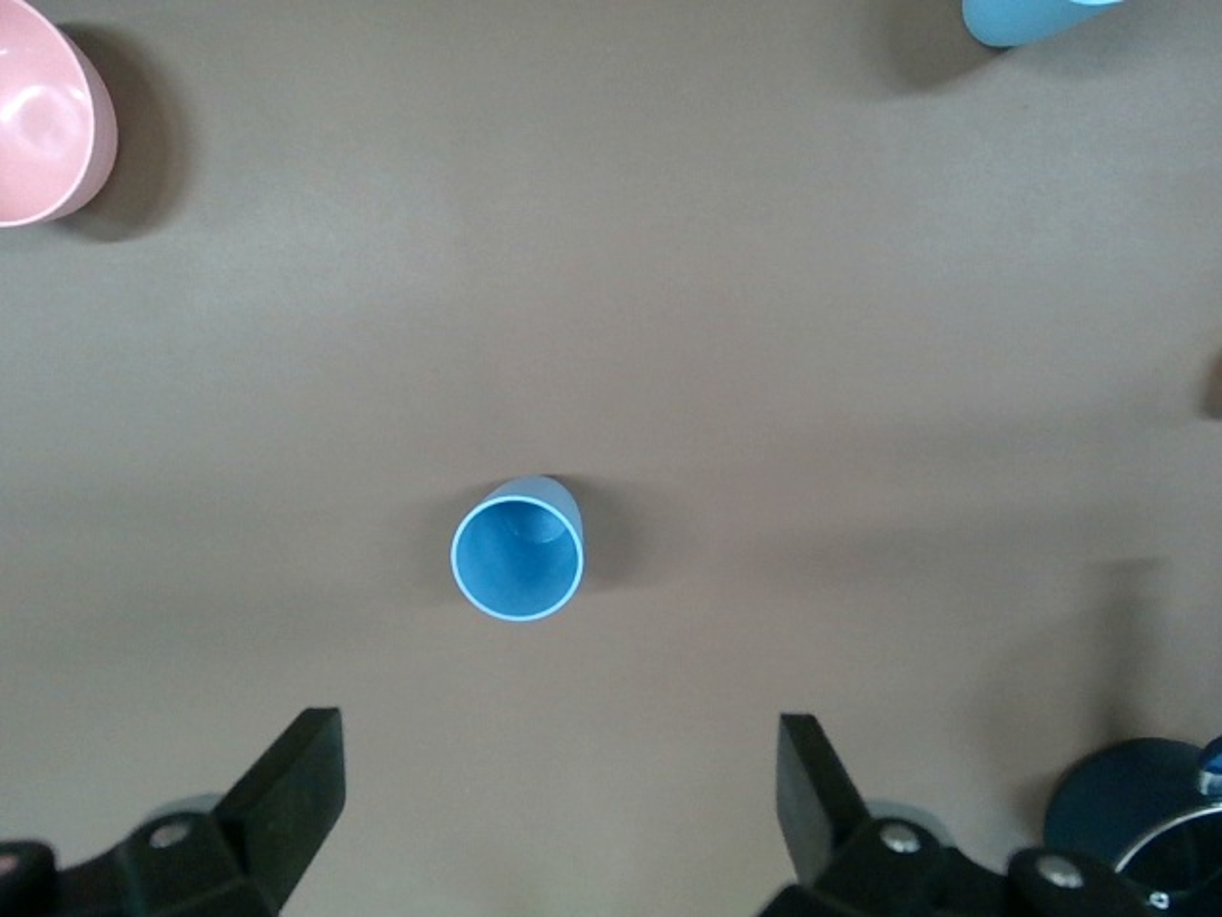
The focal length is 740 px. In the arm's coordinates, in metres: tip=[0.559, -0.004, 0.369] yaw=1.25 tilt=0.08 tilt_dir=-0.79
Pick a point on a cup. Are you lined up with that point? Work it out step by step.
Cup: pixel (520, 545)
Going straight down, the gripper lands at: (613, 449)
Gap right in the image ≈ -0.066 m
Gap up in the image ≈ -0.066 m
Image right, in the arm's axes = (cos(yaw), sin(yaw)) = (cos(1.25), sin(1.25)) = (0.315, 0.949)
Image up, in the arm's axes = (-sin(yaw), cos(yaw)) = (-0.949, 0.315)
Move = gap right × image right + gap up × image up = -0.066 × (0.315, 0.949) + (-0.066) × (-0.949, 0.315) = (0.042, -0.083) m
Goal = tip + move = (0.559, -0.004) + (0.042, -0.083) = (0.601, -0.087) m
Length of the move = √(0.042² + (-0.083)²) = 0.093 m
Lined up (within 0.02 m)? 0.093 ≥ 0.02, so no
